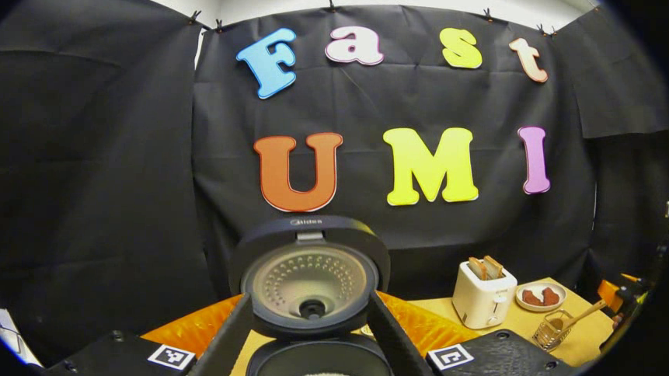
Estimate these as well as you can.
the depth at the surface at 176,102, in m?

I'd say 0.764 m.

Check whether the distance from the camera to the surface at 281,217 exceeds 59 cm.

Yes

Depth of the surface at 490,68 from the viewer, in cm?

Maybe 80.1 cm.

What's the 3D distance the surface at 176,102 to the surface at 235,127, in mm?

About 275 mm, straight-line.

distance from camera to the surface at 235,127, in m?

I'd say 0.872 m.

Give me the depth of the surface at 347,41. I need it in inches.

Looks like 33.7 in.

